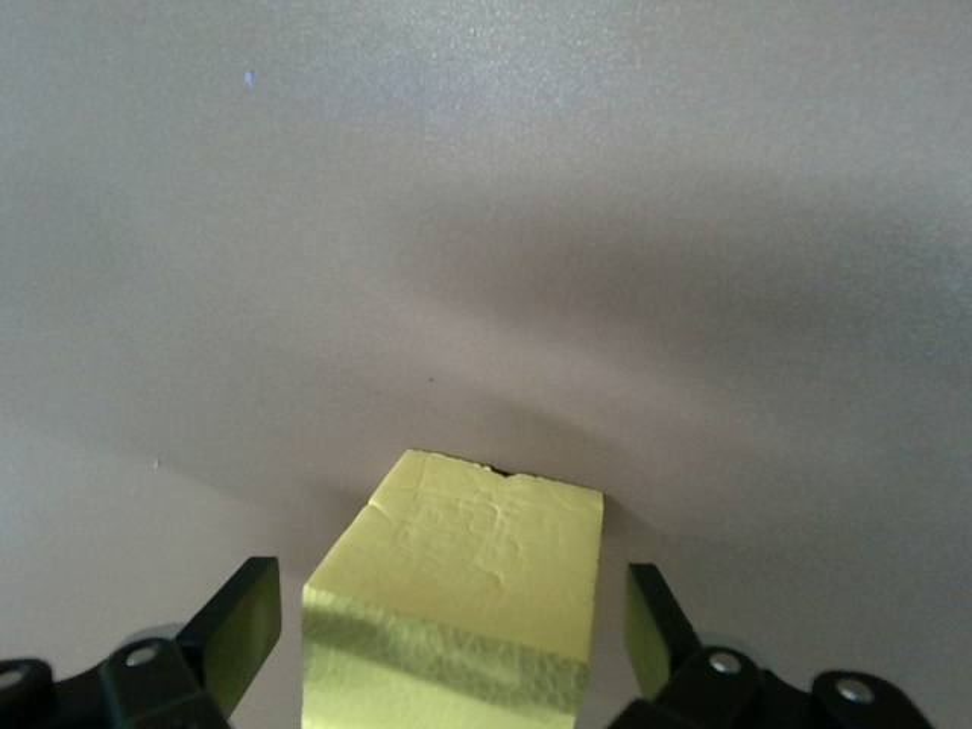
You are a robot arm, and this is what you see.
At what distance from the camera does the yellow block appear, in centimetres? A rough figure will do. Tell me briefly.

Maybe 12 cm.

